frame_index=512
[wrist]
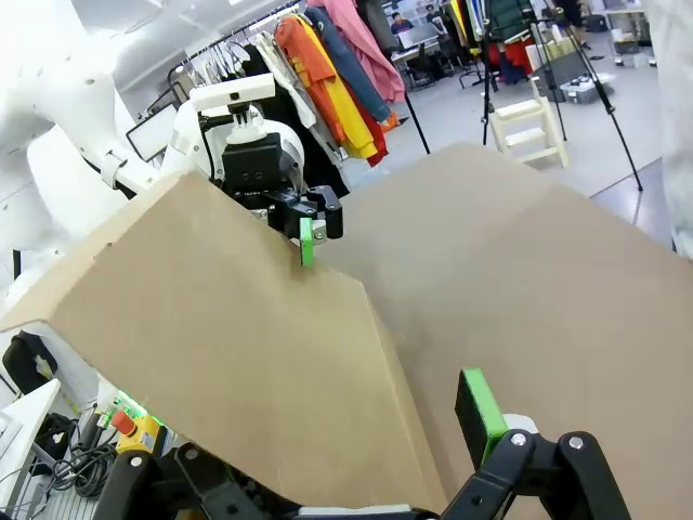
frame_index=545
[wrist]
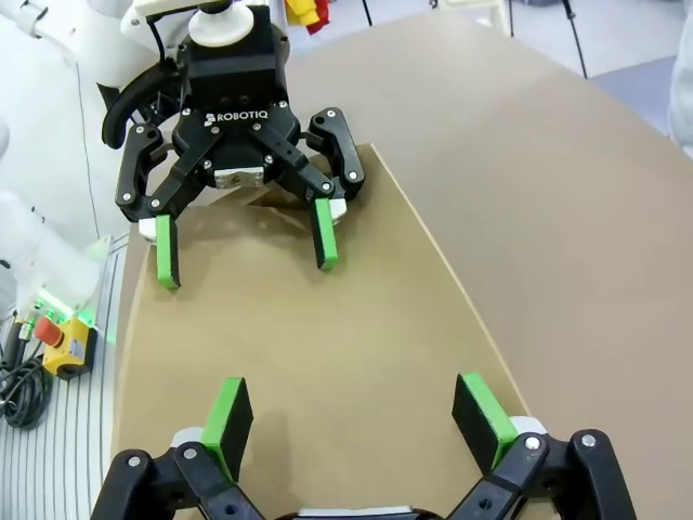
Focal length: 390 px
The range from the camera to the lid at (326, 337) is eighteen centimetres.
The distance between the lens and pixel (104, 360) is fifty-two centimetres.
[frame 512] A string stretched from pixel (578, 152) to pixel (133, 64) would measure five hundred twenty-four centimetres.
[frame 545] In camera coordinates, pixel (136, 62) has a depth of twenty-three centimetres.
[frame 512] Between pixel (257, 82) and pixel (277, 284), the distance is twenty centimetres.
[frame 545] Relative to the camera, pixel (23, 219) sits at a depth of forty-seven centimetres.
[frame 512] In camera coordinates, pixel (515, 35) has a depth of three hundred twenty-two centimetres.
